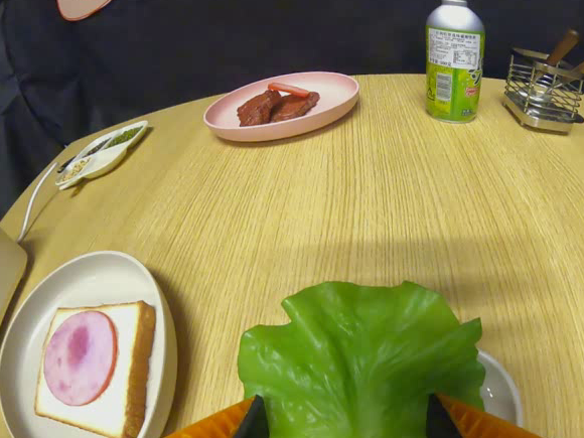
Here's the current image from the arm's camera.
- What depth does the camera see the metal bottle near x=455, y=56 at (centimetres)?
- 26.5 cm
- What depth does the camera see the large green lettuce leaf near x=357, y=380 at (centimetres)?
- 12.0 cm
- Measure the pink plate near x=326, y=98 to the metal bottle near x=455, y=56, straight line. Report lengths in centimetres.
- 20.3 cm
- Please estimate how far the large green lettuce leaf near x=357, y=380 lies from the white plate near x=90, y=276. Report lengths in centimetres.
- 25.0 cm
